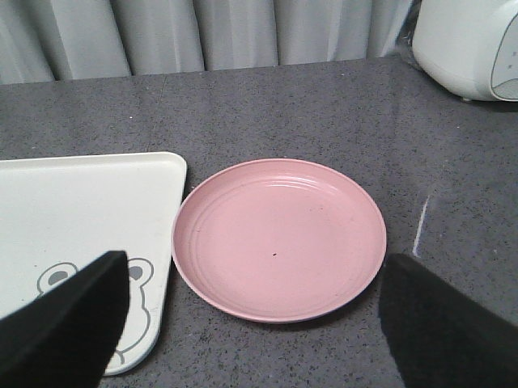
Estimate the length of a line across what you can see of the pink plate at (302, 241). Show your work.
Physical span ≈ 19.0 cm
Endpoints: (172, 241), (385, 241)
Span in the image = 385 - 172 = 213 px
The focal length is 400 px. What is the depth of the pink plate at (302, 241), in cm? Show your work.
Depth = focal length * physical span / span in the image = 400 * 19.0 / 213 = 35.7 cm
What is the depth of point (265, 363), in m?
0.304
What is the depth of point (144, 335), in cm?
31.8
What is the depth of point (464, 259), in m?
0.370
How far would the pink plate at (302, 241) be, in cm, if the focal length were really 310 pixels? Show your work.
Depth = focal length * physical span / span in the image = 310 * 19.0 / 213 = 27.7 cm
